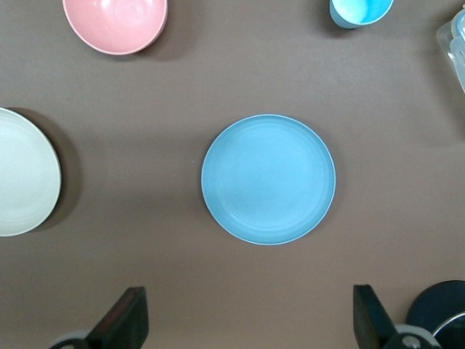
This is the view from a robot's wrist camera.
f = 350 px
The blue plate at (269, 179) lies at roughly 53.8 cm from the camera.
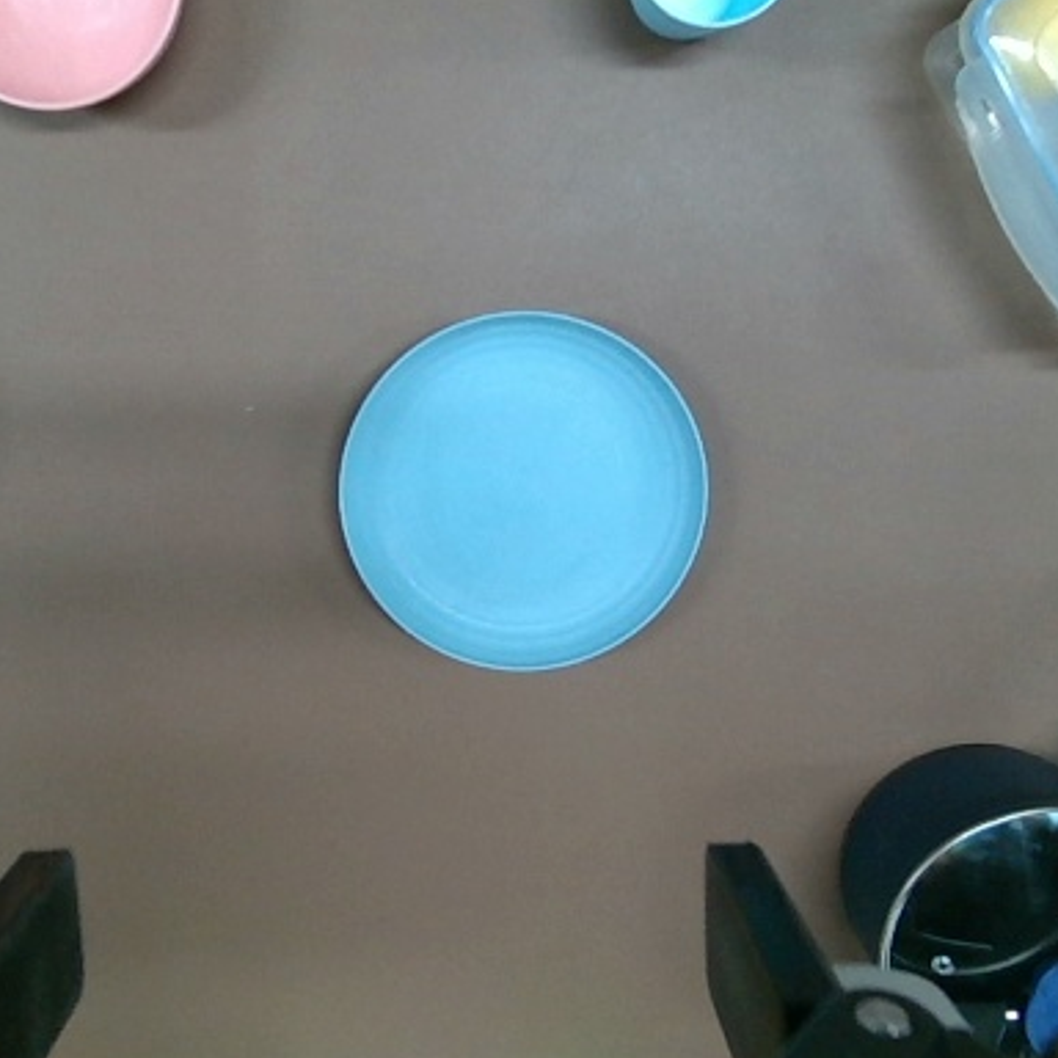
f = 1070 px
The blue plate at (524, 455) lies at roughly 59.3 cm from the camera.
